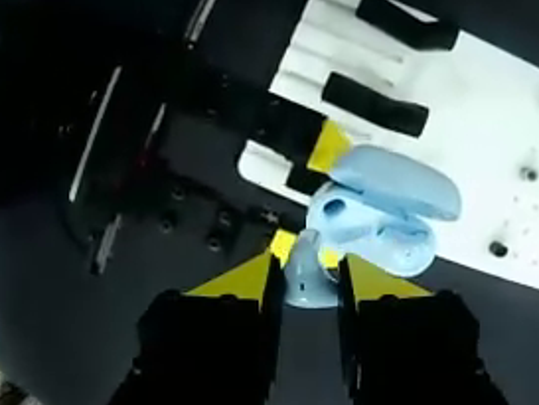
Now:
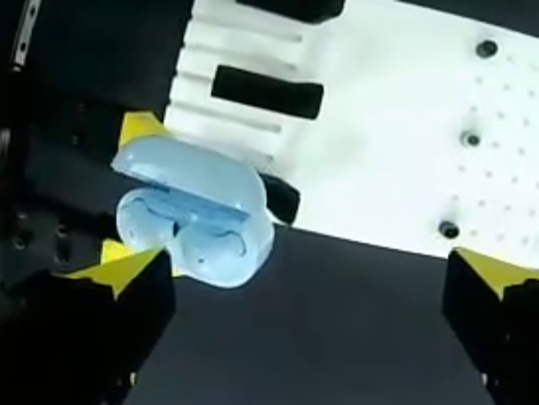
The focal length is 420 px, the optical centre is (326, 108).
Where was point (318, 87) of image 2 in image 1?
[425, 110]
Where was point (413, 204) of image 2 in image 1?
[474, 223]
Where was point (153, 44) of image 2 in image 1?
[255, 37]
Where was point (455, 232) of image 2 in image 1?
[503, 251]
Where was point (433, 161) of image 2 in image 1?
[496, 188]
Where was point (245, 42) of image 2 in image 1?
[352, 54]
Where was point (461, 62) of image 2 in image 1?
[532, 107]
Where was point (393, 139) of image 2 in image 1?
[467, 164]
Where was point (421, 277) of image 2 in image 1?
[465, 289]
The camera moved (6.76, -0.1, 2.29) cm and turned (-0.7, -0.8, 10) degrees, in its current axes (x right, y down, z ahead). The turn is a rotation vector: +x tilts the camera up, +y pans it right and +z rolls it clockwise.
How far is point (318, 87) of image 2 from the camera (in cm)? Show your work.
In image 1: (425, 110)
Lens distortion: small
With the camera's turn undone = (425, 110) rotated by (0.7, 0.8, -10) degrees = (430, 87)
Parallax in x = 430 - 318 = 112 px
Pixels from centre = 430 - 326 = 104 px
Depth = (focal length · move right - pixels from centre · move ahead) / parallax = (420 · 6.76 - 104 · 2.29) / 112 = (2839.2 - 238.16) / 112 = 2601.04 / 112 = 23.2 cm
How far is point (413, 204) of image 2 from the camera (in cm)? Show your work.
In image 1: (474, 223)
Lens distortion: too large to triangulate
Estimated depth ≈ 26.0 cm
